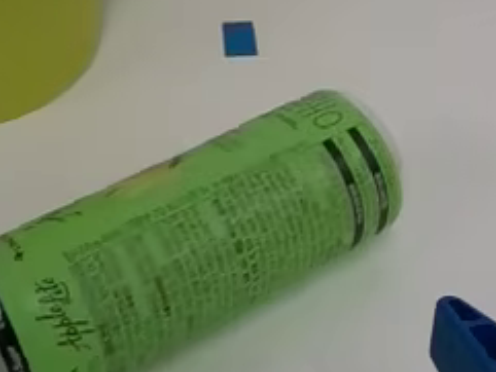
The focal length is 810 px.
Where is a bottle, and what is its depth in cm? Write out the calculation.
Location: (79, 303)
Edge pixels: (99, 194), (172, 351)
Span in the image = √((172 - 99)² + (351 - 194)²) = 173 px
Physical span ≈ 6.1 cm
Distance = focal length · physical span / span in the image = 810 · 6.1 / 173 = 28.6 cm
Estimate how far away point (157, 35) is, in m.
0.50
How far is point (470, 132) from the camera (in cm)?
39.6
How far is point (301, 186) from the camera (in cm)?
29.6
